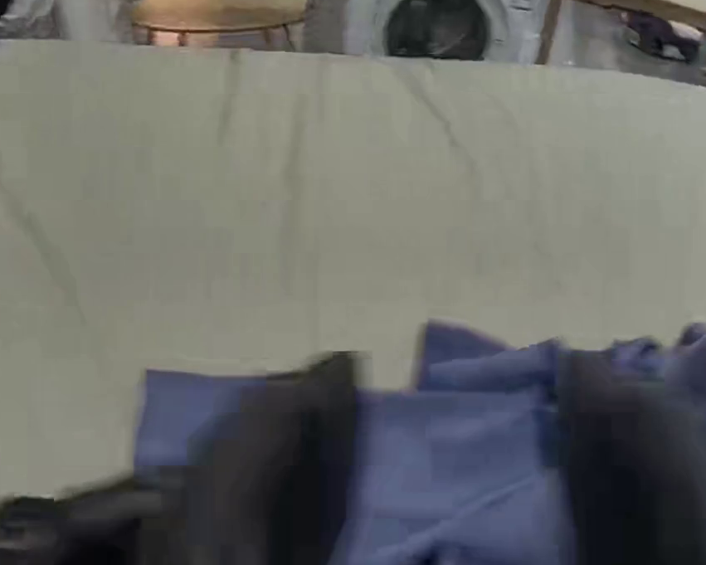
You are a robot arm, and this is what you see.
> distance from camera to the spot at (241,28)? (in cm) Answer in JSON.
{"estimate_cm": 139.2}
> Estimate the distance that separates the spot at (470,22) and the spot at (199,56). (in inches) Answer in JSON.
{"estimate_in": 37.6}
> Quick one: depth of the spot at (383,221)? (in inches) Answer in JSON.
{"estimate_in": 18.6}
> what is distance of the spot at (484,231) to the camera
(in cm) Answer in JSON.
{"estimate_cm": 46.8}
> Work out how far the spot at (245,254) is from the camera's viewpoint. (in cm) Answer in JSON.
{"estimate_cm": 42.6}
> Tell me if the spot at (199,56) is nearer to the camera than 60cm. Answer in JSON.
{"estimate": false}
